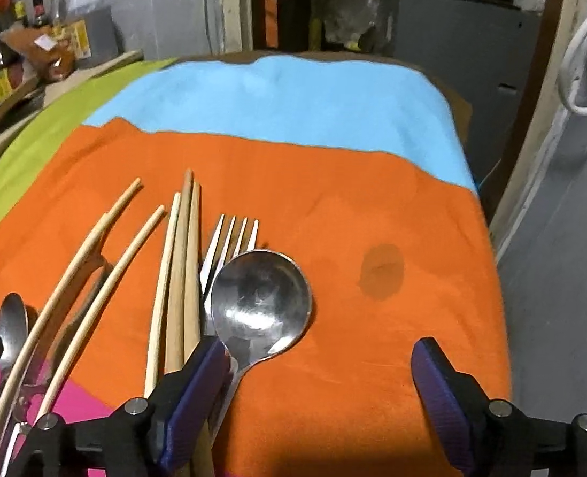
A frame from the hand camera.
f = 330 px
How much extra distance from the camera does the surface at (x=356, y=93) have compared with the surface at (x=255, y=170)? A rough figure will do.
6cm
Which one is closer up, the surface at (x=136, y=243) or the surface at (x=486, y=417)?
the surface at (x=486, y=417)
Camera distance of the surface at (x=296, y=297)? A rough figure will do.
13cm
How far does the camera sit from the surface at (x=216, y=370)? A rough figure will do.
10cm
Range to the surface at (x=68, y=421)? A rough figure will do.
10cm
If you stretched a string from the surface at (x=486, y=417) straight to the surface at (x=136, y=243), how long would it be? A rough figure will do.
17cm
